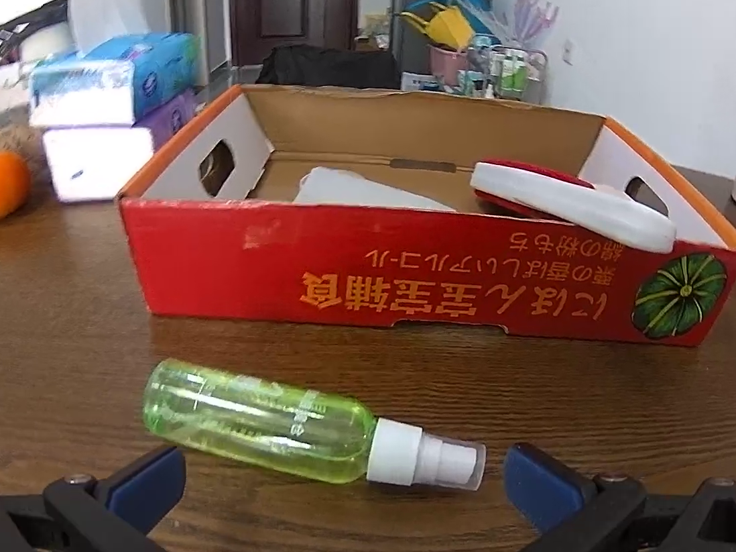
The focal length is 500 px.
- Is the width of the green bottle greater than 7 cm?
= nope
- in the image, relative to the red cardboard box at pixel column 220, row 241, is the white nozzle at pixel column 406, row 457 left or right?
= right
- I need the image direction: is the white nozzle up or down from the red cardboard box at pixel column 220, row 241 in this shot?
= down
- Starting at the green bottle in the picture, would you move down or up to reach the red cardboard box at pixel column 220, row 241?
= up
